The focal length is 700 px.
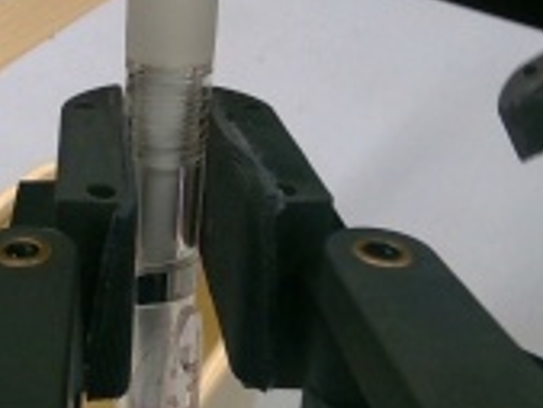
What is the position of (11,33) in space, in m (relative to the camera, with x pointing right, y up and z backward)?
(-0.179, 0.118, -0.452)

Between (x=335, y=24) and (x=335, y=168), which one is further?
(x=335, y=24)

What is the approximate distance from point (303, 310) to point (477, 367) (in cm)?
2.5

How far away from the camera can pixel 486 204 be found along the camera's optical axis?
0.377 meters

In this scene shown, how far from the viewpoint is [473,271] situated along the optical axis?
0.345m

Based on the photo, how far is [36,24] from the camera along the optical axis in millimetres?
463

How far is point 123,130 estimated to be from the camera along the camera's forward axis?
0.096 meters

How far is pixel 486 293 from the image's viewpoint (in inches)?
13.29

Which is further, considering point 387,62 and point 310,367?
point 387,62

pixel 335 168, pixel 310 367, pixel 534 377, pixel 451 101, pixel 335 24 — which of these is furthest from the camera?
pixel 335 24

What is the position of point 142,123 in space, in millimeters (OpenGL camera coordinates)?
(-18, 11, -97)

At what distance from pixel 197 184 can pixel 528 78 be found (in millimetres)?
106

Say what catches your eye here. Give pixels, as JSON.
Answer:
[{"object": "clear pen", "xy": [171, 78]}]

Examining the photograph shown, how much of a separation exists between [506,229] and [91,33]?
268 mm

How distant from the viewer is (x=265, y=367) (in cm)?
8.8

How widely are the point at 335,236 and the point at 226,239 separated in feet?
0.055

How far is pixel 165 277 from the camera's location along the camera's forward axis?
0.100 m

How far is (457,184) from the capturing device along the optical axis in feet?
1.261
